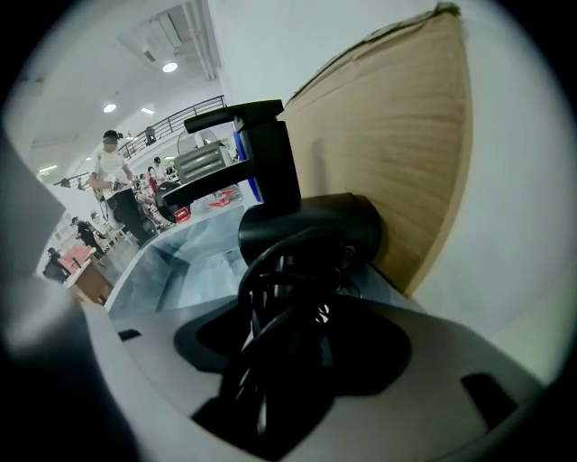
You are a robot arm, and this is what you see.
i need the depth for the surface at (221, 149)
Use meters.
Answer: approximately 1.052 meters
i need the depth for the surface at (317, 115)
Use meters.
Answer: approximately 0.140 meters
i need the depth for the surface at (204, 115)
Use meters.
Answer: approximately 0.092 meters
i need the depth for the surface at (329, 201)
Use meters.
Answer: approximately 0.131 meters
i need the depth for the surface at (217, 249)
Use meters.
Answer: approximately 0.412 meters
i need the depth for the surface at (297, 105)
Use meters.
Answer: approximately 0.171 meters
